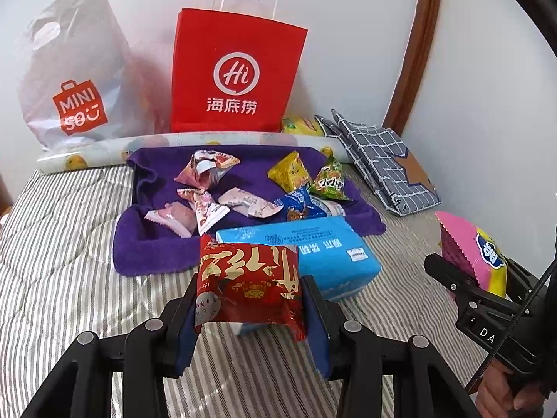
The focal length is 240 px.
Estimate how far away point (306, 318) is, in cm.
9.6
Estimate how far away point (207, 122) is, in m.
0.424
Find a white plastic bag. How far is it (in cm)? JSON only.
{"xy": [80, 90], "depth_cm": 25.8}
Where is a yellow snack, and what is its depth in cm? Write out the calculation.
Pixel: (290, 173)
Edges: (274, 181), (303, 165)
Size in the image = √((303 − 274)² + (181 − 165)²) = 33 px
Real size ≈ 5.3 cm
Distance from the camera = focal length × real size ÷ size in the image = 240 × 5.3 ÷ 33 = 38.5 cm
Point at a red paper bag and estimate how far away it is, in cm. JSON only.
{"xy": [234, 67], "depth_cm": 36.0}
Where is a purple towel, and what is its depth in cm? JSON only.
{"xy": [145, 246], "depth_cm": 21.2}
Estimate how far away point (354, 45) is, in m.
0.483
